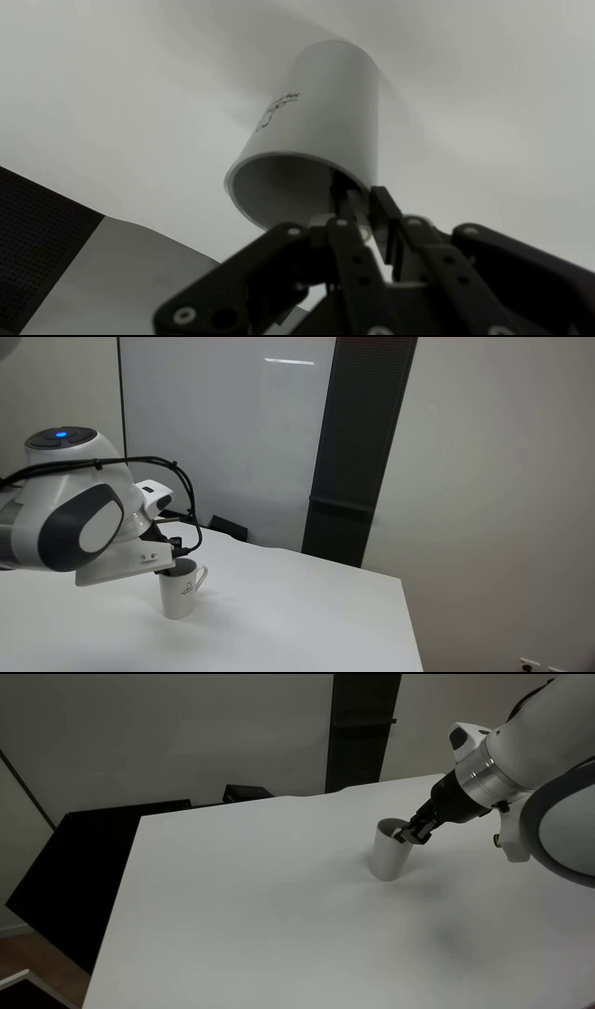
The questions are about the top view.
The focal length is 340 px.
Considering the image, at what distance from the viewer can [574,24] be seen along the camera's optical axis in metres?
0.210

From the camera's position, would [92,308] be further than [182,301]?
Yes

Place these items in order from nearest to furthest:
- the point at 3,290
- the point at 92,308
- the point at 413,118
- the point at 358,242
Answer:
the point at 358,242
the point at 413,118
the point at 3,290
the point at 92,308

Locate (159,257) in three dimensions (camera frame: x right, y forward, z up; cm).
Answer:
(-35.7, 86.5, -22.3)

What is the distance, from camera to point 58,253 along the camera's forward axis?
0.727 metres

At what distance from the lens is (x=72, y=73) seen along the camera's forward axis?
33.3 cm

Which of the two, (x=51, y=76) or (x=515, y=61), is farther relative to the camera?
(x=51, y=76)

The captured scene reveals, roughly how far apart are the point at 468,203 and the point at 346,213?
256 millimetres

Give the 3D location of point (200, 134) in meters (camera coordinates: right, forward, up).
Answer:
(-0.104, 0.358, 0.036)

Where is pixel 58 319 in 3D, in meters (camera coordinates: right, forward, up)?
(-0.491, 0.696, -0.305)

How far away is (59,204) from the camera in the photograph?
2.522 feet

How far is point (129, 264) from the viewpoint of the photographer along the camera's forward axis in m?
0.816

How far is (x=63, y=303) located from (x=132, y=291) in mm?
131

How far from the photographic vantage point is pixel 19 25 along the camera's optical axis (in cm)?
30.4

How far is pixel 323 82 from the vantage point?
19.1cm

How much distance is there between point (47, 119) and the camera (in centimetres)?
39.7

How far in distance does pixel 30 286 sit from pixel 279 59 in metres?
0.729

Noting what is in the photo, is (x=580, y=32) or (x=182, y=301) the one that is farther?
(x=580, y=32)

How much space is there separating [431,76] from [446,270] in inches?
7.76

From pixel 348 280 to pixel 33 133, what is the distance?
487 mm

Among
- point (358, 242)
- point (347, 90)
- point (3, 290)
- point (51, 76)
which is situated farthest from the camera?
point (3, 290)

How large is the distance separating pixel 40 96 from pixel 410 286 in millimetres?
430

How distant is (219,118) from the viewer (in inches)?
13.23
